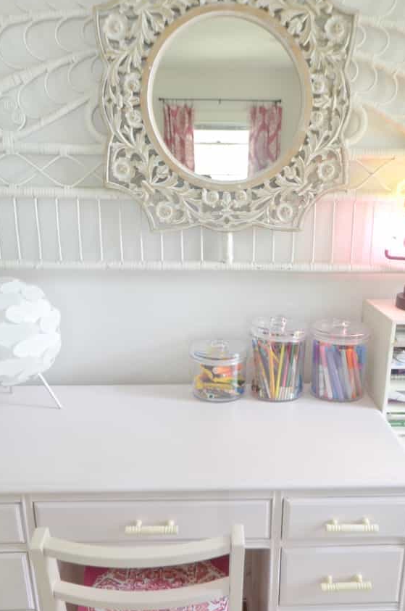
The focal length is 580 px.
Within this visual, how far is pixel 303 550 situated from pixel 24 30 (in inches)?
59.5

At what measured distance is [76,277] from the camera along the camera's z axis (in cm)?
180

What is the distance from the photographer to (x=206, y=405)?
1.64 metres

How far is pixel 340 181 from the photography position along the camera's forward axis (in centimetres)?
168

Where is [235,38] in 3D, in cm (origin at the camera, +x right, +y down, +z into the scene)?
(9, -71, 163)

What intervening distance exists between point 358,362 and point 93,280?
830mm

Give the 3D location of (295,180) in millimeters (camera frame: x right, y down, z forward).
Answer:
(266, -347, 1680)

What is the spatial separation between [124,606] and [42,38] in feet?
4.70

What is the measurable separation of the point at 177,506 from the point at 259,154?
98 cm

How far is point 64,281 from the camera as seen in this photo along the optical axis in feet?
5.91

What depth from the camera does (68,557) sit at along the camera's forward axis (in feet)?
3.25

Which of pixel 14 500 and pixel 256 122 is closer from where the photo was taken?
pixel 14 500

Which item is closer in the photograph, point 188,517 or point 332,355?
point 188,517

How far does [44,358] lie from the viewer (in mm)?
1537

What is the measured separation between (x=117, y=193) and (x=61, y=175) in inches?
6.8

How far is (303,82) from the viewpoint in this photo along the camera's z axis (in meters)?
1.63

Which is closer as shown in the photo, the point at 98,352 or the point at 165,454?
the point at 165,454

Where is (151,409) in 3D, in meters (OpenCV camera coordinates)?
(-0.14, 0.29, 1.62)

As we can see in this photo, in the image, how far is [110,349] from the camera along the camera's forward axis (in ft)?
6.04

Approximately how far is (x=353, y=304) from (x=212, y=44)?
33.0 inches

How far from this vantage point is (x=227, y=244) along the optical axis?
1.74 metres
